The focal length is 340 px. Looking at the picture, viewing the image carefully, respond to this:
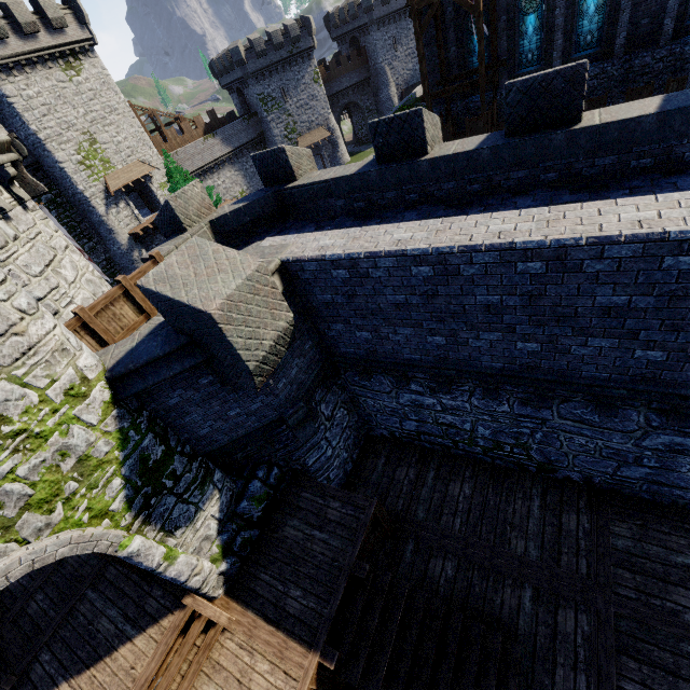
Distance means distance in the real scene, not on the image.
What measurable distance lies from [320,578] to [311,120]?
5546 centimetres

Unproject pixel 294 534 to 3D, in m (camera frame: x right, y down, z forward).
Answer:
(-1.12, 4.24, 7.74)

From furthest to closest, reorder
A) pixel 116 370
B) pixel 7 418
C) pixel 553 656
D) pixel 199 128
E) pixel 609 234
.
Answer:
pixel 199 128, pixel 553 656, pixel 116 370, pixel 7 418, pixel 609 234

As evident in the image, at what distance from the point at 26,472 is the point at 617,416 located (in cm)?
930

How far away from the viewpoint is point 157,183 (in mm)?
37625

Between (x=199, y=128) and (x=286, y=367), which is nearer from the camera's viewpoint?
(x=286, y=367)

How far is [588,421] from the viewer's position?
22.6 ft

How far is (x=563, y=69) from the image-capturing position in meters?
6.23

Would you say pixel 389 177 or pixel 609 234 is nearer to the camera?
pixel 609 234

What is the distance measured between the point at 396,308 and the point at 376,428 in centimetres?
576

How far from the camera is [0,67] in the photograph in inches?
1049

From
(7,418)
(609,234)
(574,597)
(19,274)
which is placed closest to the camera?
(609,234)

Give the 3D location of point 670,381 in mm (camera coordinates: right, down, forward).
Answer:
(4674, 519, 4961)

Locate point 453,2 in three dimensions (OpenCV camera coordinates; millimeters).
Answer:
(6649, -21006, 21172)

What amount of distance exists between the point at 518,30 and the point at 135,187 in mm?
36185

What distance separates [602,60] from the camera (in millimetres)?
20312

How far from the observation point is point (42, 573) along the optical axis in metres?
9.10

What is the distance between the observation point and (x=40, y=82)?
28719 mm

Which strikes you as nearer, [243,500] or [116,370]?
[116,370]

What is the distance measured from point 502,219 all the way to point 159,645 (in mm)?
9534

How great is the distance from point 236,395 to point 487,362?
467 cm

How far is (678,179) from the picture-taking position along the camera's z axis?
6102mm

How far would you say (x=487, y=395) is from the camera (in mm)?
7309
